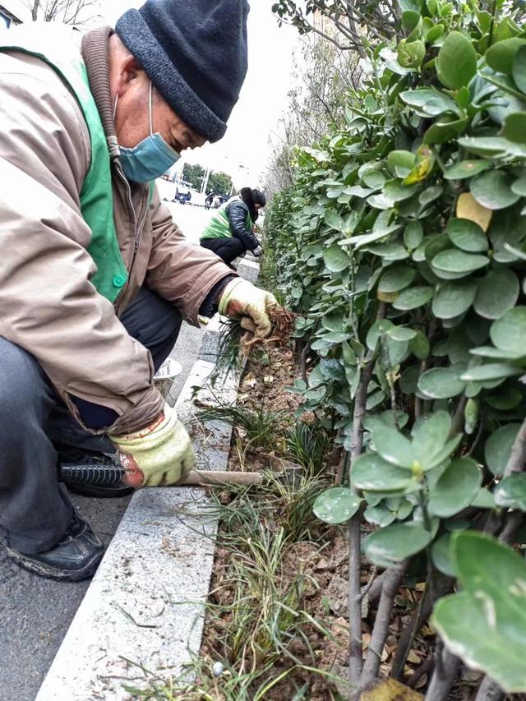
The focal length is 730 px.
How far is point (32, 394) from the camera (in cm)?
112.7
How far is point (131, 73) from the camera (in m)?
1.27
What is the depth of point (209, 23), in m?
1.28
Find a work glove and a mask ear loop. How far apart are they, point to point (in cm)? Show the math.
Work glove: at (156, 452), depth ≈ 120.2 cm
Mask ear loop: at (151, 111), depth ≈ 129.1 cm
Gap in the image plane ≈ 59.2 cm
Depth gap = 129.1 - 120.2 = 8.9 cm
Straight-line distance = sqrt(gap in the image plane^2 + depth gap^2) = sqrt(59.2^2 + 8.9^2) = 59.9 cm
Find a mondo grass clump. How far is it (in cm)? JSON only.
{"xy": [248, 341], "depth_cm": 156.8}
